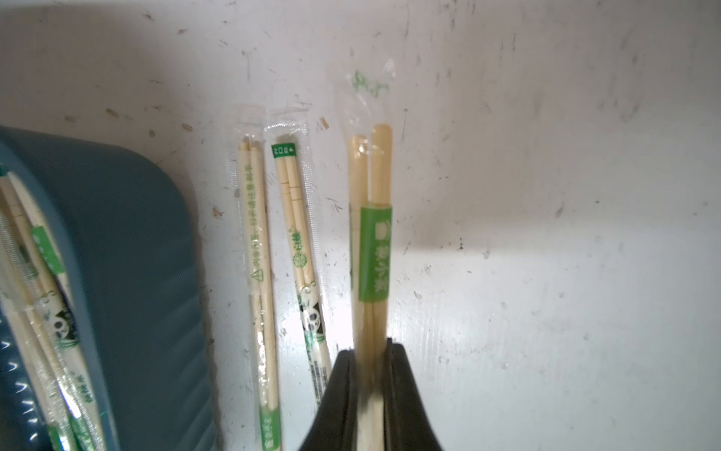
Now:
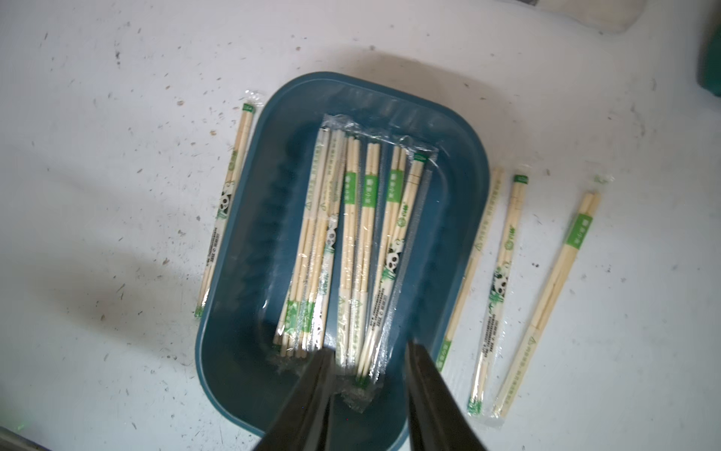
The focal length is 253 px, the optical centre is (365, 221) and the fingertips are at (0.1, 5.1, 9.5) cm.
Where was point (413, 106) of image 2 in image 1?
out of view
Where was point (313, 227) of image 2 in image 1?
[19, 325]
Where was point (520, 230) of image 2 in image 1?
[313, 230]
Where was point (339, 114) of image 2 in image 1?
out of view
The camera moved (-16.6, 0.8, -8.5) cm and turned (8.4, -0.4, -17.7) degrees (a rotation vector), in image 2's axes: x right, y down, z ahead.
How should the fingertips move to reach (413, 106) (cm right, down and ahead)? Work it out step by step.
Match in image 1: out of view, so can't triangulate
Depth by eye ≈ 16.9 cm
Right of the camera ≈ 3.2 cm
Down from the camera ≈ -7.2 cm
From the fingertips = (right, down, depth) - fingertips = (3.2, -7.2, 16.9) - (0.1, 5.1, 9.5) = (3.1, -12.3, 7.4) cm
If I closed now, would that point be between the fingertips? no
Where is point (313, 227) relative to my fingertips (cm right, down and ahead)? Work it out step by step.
Match in image 1: (19, 325)
Lens distortion: small
With the camera's turn undone = (19, 325) rotated by (-8.4, 0.4, 17.7) degrees = (-11, 252)
Disparity in x = -11 - 313 = -324 px
Pixels from centre = -11 - 365 = -376 px
Depth = (focal length · move right - pixels from centre · move ahead) / disparity = (253 · (-16.6) - (-376) · (-8.5)) / (-324) = (-4199.8 - 3196) / (-324) = -7395.8 / (-324) = 22.8 cm
Right of the camera = (x - centre x) · depth / focal length = (313 - 365) · 22.8 / 253 = -4.7 cm
Down from the camera = (y - centre y) · depth / focal length = (227 - 221) · 22.8 / 253 = 0.5 cm
From the fingertips = (right, down, depth) - fingertips = (-4.7, 0.5, 22.8) - (0.1, 5.1, 9.5) = (-4.8, -4.6, 13.3) cm
If I closed now, would that point be between the fingertips? no
